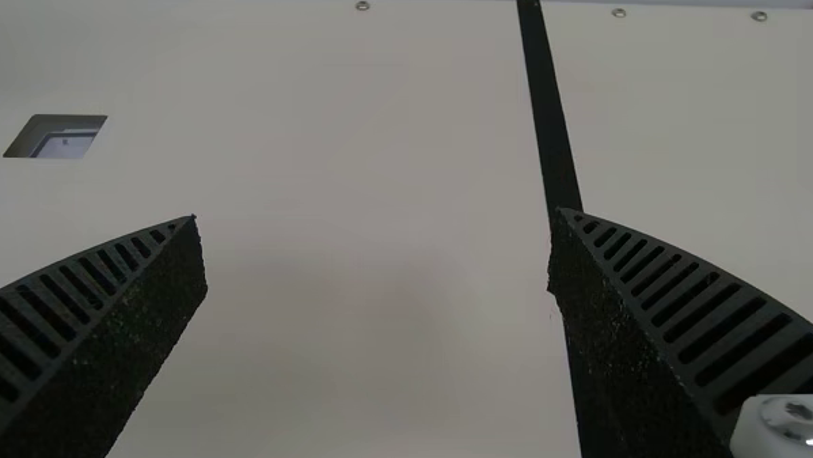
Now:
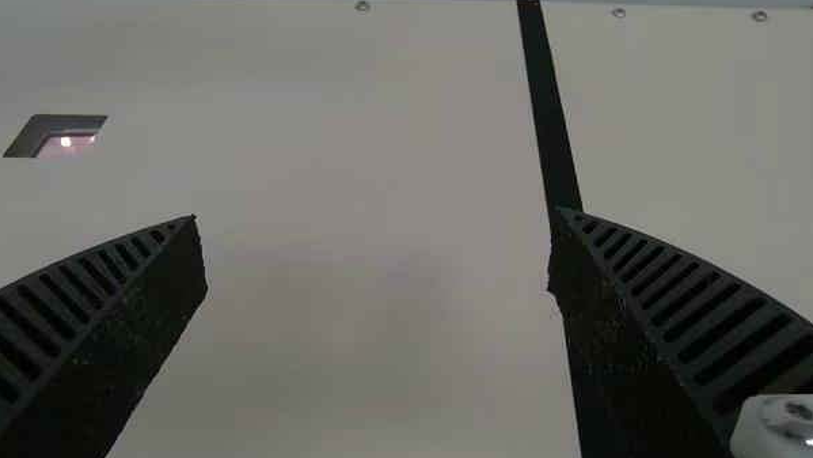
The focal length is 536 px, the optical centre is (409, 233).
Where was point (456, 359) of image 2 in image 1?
[456, 360]
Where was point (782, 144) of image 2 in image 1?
[782, 145]
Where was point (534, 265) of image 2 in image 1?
[534, 266]
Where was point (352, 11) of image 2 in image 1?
[351, 11]
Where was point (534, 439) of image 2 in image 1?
[534, 440]
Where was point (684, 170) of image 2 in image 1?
[684, 171]
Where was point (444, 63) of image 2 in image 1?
[444, 63]
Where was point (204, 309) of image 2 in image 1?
[204, 308]
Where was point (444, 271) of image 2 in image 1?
[444, 271]
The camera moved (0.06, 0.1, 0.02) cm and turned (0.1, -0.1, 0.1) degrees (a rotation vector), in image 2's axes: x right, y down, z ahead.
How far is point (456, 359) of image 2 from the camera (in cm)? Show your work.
In image 1: (456, 360)
Lens distortion: small
With the camera's turn undone = (456, 360) rotated by (-0.1, 0.1, -0.1) degrees = (457, 361)
Shift in y = 361 - 359 = 2 px, too small to triangulate
Depth ≈ 28.7 cm
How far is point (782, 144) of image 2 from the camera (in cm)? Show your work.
In image 1: (782, 145)
Lens distortion: small
With the camera's turn undone = (782, 145) rotated by (-0.1, 0.1, -0.1) degrees = (783, 145)
Shift in x = 783 - 782 = 1 px, too small to triangulate
Depth ≈ 39.1 cm
